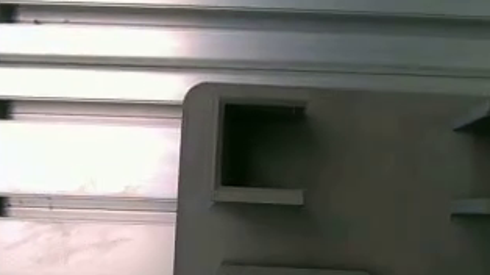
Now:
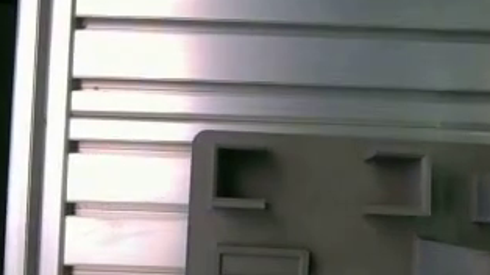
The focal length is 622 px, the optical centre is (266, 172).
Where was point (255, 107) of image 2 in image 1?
[279, 48]
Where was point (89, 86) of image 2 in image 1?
[25, 19]
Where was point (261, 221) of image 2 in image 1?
[292, 224]
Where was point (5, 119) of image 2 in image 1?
out of view
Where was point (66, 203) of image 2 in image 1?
out of view
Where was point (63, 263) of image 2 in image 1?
out of view
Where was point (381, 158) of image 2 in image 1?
[488, 124]
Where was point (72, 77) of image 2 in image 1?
out of view
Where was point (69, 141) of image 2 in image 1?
out of view
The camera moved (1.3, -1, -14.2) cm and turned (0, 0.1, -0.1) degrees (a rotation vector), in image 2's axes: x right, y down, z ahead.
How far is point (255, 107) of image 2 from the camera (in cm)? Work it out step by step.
In image 1: (279, 48)
Lens distortion: small
Without the rotation = (279, 48) rotated by (0, -0.1, 0.1) degrees = (278, 48)
Shift in y = 48 − 107 = -59 px
Pixels from centre = 48 − 172 = -124 px
Depth = (focal length × move down − pixels from centre × move ahead) ÷ shift = (622 × (-1) − (-124) × (-14.2)) ÷ (-59) = (-622 − 1760.8) ÷ (-59) = -2382.8 ÷ (-59) = 40.4 cm
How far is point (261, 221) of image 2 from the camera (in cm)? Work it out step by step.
In image 1: (292, 224)
Lens distortion: small
Without the rotation = (292, 224) rotated by (0, -0.1, 0.1) degrees = (291, 224)
Shift in x = 291 − 261 = 30 px
Pixels from centre = 291 − 266 = 25 px
Depth = (focal length × move right − pixels from centre × move ahead) ÷ shift = (622 × 1.3 − 25 × (-14.2)) ÷ 30 = (808.6 − (-355)) ÷ 30 = 1163.6 ÷ 30 = 38.8 cm
